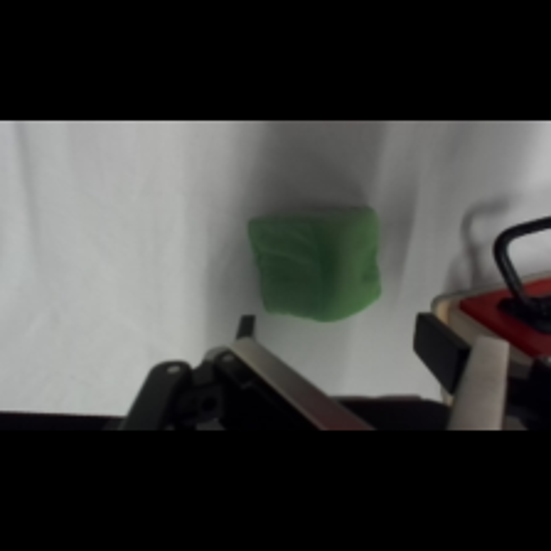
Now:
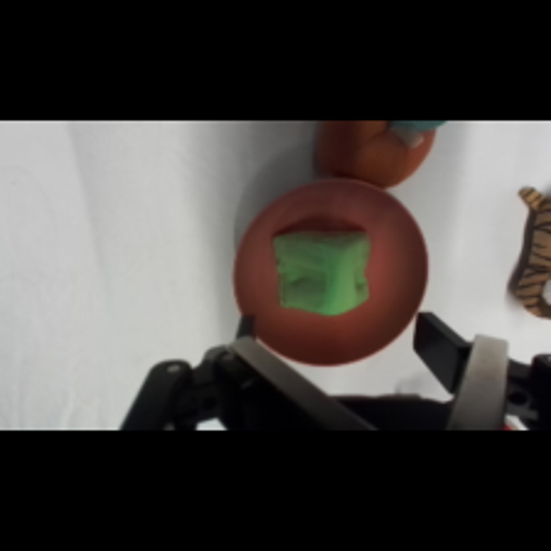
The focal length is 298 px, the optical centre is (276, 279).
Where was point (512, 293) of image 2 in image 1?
out of view
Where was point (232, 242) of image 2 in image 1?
out of view
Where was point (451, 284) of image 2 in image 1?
out of view
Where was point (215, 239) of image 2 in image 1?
out of view
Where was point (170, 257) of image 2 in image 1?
out of view
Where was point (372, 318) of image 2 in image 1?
out of view
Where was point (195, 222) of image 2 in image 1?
out of view
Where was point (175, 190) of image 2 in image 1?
out of view
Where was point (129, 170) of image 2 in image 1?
out of view
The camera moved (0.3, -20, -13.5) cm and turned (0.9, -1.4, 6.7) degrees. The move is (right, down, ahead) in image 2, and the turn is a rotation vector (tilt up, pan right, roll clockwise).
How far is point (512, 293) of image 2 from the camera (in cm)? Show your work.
Same point in image 1: out of view, so can't triangulate
Depth ≈ 34.3 cm
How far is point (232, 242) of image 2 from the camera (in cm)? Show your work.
Same point in image 1: out of view, so can't triangulate
Depth ≈ 31.4 cm
